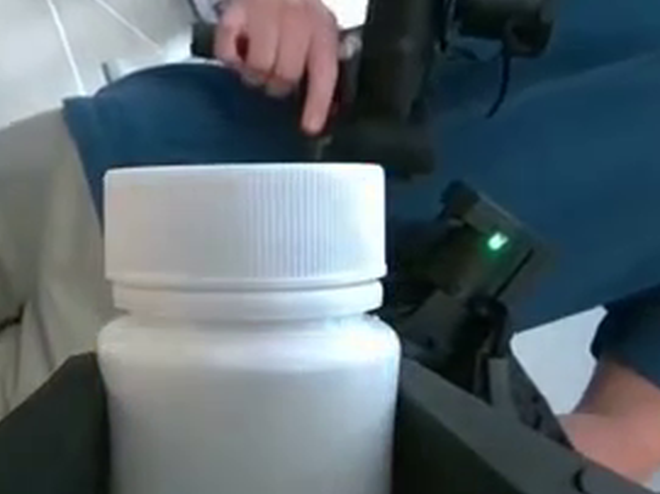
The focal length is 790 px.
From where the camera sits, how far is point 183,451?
0.282 ft

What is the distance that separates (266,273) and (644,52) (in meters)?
0.589

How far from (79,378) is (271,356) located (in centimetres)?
2.5

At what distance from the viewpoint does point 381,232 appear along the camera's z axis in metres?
0.098

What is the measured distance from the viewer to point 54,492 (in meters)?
0.070

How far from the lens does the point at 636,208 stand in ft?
2.013

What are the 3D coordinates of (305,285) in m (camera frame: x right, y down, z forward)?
(-0.003, 0.004, 0.088)

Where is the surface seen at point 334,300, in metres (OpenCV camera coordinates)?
(0.000, 0.006, 0.090)

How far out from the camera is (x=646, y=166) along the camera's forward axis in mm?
610

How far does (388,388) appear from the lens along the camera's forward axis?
95 mm

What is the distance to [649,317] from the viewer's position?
67.1cm

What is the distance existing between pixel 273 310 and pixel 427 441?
22 mm

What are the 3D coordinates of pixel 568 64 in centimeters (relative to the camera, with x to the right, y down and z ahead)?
(16.5, -13.0, 60.7)

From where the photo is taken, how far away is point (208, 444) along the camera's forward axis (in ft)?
0.280

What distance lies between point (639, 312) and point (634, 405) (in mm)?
72

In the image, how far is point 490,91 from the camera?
59.6 cm
